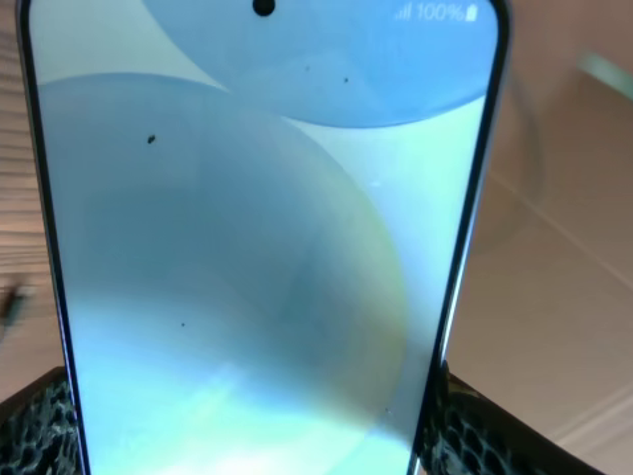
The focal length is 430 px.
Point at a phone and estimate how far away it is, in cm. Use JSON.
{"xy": [262, 127], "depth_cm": 6.9}
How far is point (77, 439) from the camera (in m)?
0.09
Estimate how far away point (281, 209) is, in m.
0.07
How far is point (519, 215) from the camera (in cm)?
76.2
